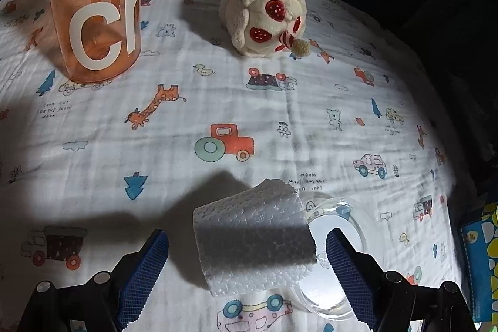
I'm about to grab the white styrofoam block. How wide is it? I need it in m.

0.060

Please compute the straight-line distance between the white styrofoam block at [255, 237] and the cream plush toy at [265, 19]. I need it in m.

0.173

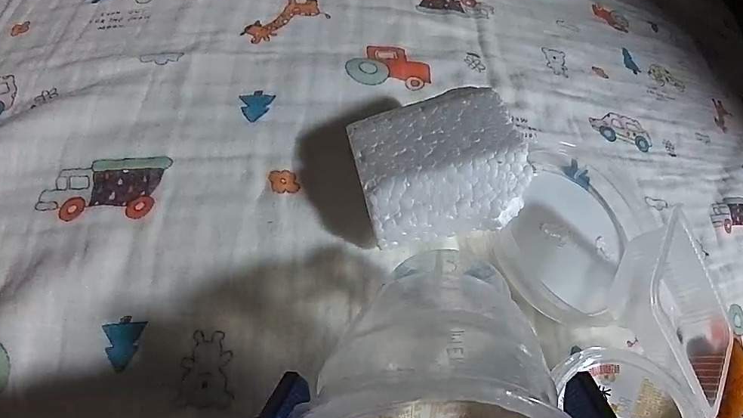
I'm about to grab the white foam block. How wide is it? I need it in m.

0.062

